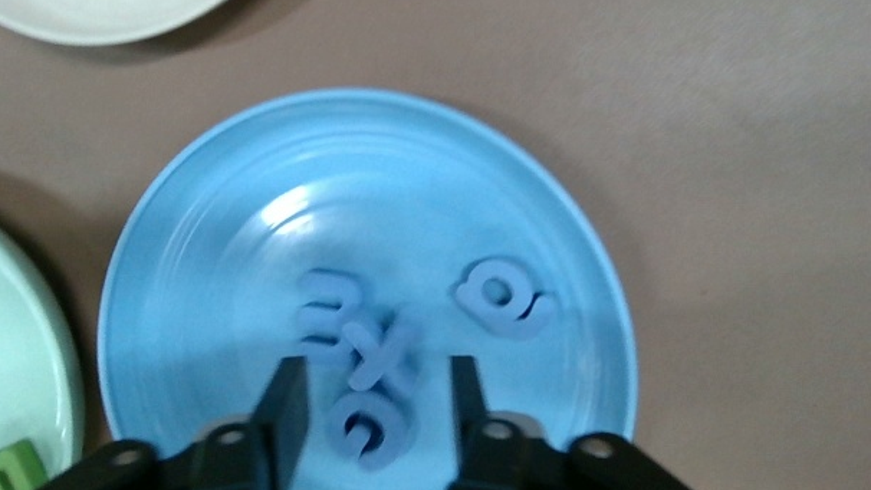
Point to a blue letter.
Answer:
x=380, y=352
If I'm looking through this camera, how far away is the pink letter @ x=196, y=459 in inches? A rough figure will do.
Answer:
I don't see any pink letter in this image.
